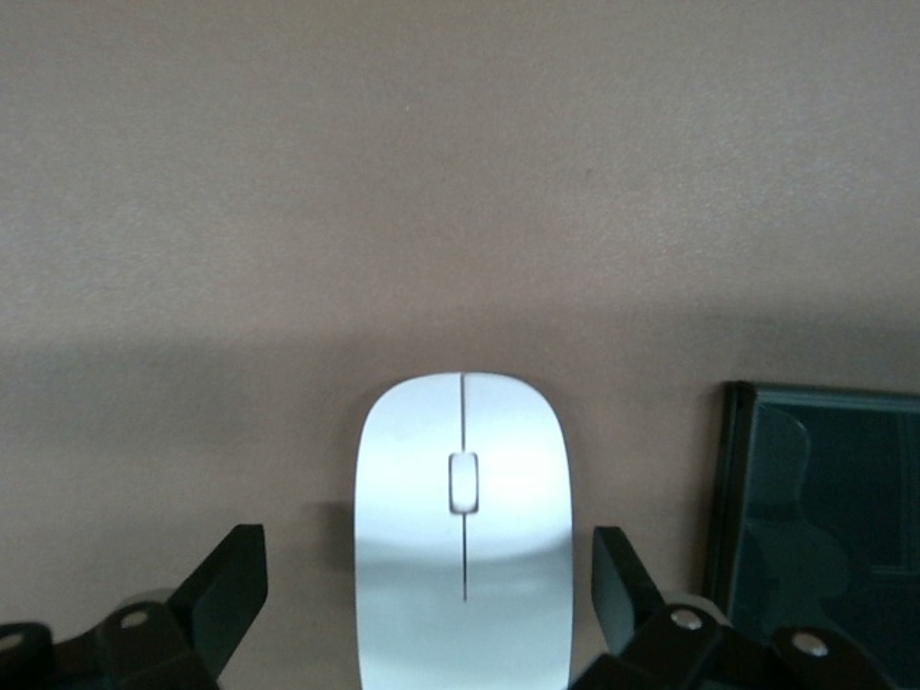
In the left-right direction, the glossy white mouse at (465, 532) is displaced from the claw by 1.1 cm right.
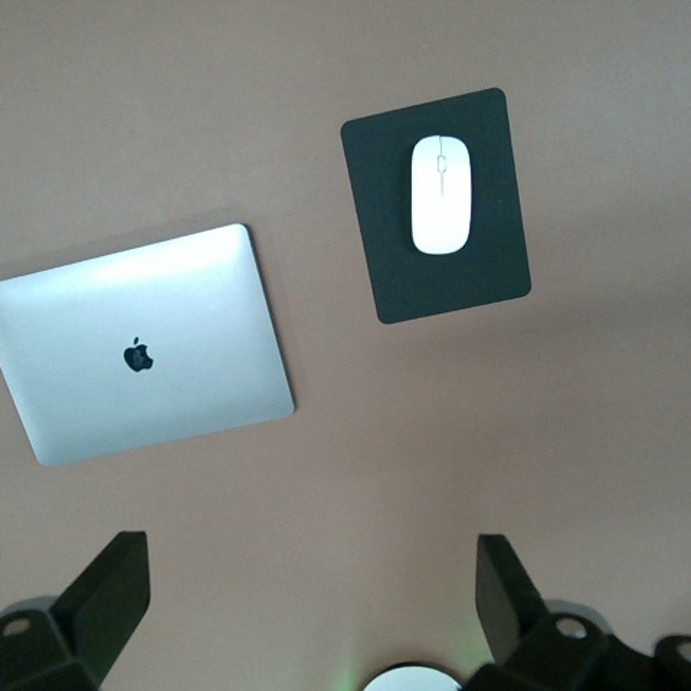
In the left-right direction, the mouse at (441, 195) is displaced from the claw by 10.0 cm right.
